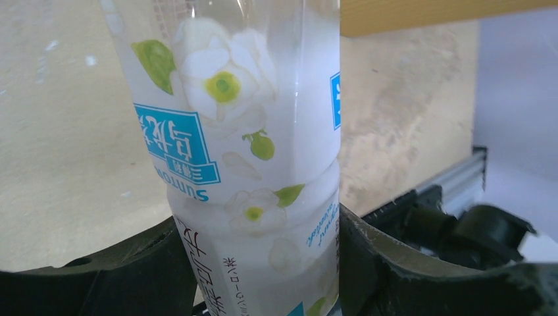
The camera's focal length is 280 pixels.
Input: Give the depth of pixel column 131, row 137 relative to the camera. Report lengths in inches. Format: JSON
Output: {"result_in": 8.7}
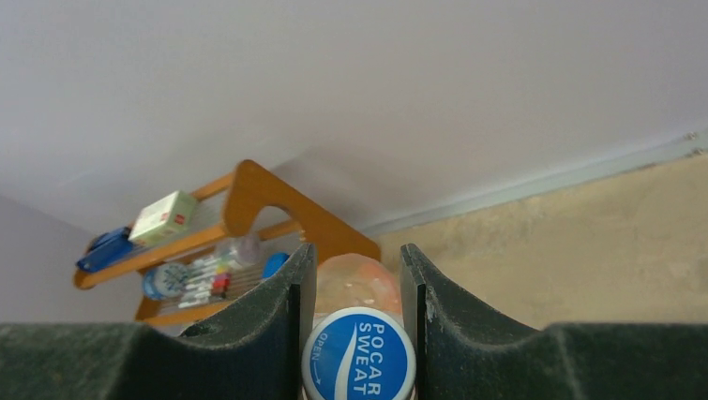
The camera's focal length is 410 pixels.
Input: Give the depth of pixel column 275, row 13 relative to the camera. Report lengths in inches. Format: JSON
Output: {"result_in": 16.5}
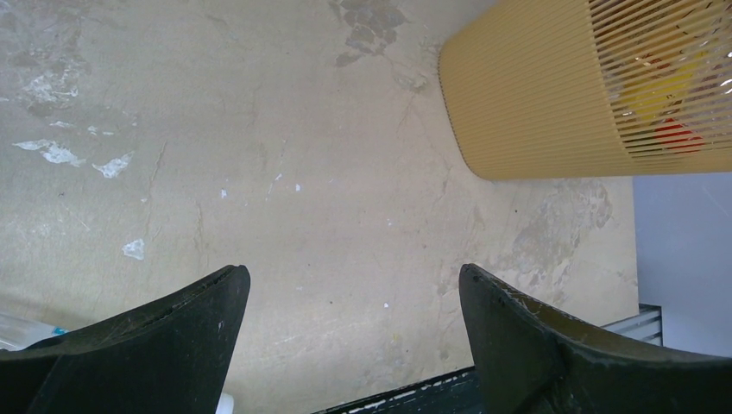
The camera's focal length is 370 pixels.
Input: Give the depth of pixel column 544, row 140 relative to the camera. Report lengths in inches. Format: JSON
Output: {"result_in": 14.2}
